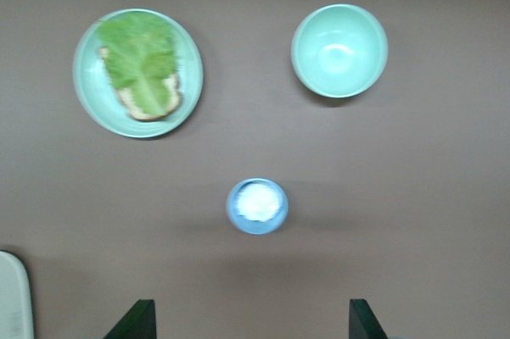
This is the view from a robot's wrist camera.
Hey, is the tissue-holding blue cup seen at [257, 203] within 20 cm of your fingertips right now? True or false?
false

